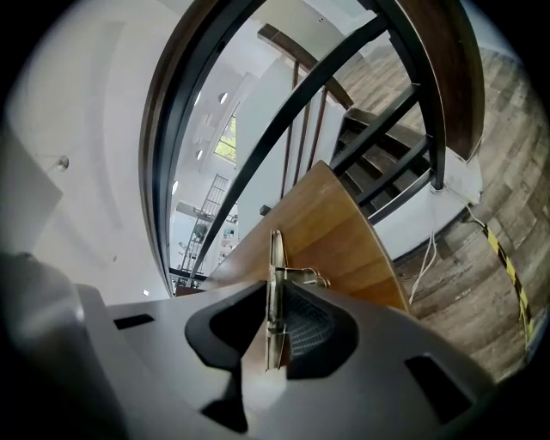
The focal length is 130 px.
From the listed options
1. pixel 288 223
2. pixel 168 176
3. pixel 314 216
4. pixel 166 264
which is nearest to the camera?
pixel 314 216

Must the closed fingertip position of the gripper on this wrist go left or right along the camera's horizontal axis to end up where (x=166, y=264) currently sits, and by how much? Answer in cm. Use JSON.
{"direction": "left", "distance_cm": 62.9}

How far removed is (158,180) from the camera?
0.797 ft

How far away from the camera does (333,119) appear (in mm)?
1367

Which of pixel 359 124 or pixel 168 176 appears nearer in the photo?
pixel 168 176

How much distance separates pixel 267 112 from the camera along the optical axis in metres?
1.326

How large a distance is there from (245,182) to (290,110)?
0.600ft

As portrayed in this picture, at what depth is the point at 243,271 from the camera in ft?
0.851

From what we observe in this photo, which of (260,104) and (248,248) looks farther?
(260,104)

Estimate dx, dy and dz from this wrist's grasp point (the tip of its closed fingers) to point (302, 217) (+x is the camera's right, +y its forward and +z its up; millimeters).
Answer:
(42, 57, 53)

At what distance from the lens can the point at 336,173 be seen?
0.972 ft

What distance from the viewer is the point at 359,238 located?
0.324 ft

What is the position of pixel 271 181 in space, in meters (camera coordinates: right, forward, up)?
(-0.068, 2.093, 0.596)

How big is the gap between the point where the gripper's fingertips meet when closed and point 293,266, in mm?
53

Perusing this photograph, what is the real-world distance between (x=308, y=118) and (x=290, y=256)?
184.1 centimetres

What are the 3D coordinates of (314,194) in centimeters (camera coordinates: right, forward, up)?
(5.0, 15.7, 2.9)

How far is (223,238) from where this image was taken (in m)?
5.851

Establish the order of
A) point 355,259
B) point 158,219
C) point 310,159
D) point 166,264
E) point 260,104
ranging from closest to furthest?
point 355,259 < point 158,219 < point 166,264 < point 260,104 < point 310,159

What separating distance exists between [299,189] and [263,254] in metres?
0.121

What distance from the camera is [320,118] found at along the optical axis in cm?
137.3

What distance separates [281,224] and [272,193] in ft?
6.925

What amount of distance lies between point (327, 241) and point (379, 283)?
0.197 feet

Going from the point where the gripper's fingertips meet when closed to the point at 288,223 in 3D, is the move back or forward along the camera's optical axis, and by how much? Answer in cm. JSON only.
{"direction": "forward", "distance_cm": 7.7}

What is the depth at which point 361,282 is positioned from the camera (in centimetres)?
8.5

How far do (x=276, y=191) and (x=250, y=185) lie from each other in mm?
456

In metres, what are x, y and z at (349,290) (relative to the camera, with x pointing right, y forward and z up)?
(0.061, 0.090, -0.059)

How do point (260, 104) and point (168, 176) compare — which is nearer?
point (168, 176)
